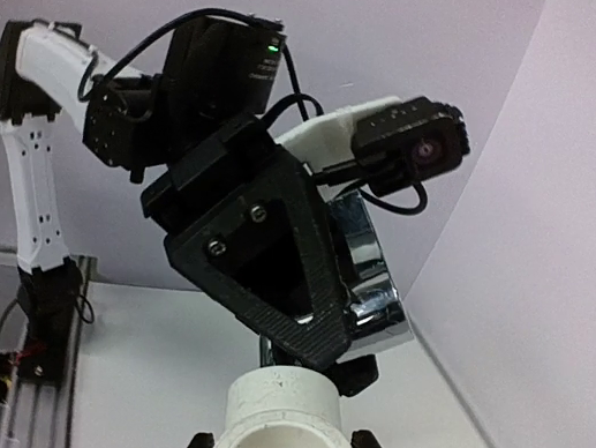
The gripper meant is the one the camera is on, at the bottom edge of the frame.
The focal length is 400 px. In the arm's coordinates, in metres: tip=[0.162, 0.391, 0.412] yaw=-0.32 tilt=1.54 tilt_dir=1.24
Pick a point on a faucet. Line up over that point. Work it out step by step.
Faucet: at (368, 282)
Going straight down, the gripper lands at: (293, 445)
Offset right in the picture ≈ 0.020 m
Offset up in the picture ≈ 0.053 m
Picture right, in the arm's axes = (cos(yaw), sin(yaw)) = (cos(-0.32), sin(-0.32)) = (0.949, -0.315)
Picture up, in the arm's axes = (-sin(yaw), cos(yaw)) = (0.315, 0.949)
Move = offset right * picture right + offset up * picture up = 0.020 * (0.949, -0.315) + 0.053 * (0.315, 0.949) = (0.036, 0.044) m
Goal = tip + move = (0.162, 0.391) + (0.036, 0.044) = (0.198, 0.435) m
Length of the move = sqrt(0.036^2 + 0.044^2) = 0.057 m
Lined up already (within 0.02 m)? 0.057 >= 0.02, so no
